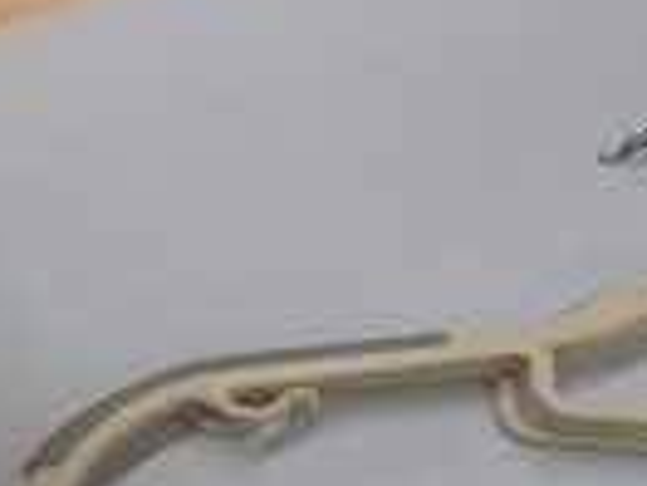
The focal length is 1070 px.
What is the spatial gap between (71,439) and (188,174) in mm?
126

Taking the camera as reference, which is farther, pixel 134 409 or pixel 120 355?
pixel 120 355

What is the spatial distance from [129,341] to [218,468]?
56 mm

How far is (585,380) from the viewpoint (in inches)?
12.77

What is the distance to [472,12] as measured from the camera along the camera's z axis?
48.1 cm

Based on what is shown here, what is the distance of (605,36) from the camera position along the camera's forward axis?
469 millimetres

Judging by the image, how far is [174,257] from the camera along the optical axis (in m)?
0.358

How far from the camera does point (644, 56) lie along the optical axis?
457 mm

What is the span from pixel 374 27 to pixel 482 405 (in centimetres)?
21.2

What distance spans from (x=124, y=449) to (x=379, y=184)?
142 millimetres

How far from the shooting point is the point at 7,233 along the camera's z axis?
0.366 m

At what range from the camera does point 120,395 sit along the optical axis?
0.310m

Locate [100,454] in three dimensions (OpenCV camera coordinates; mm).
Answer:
(-62, 59, 295)

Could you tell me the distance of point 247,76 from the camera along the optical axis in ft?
1.443

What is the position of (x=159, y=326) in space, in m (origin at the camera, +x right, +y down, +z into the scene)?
(-0.052, 0.026, 0.335)

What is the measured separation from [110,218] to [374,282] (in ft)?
0.316

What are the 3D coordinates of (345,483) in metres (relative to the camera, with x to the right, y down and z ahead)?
(0.006, 0.066, 0.294)

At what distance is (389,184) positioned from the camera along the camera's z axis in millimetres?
390
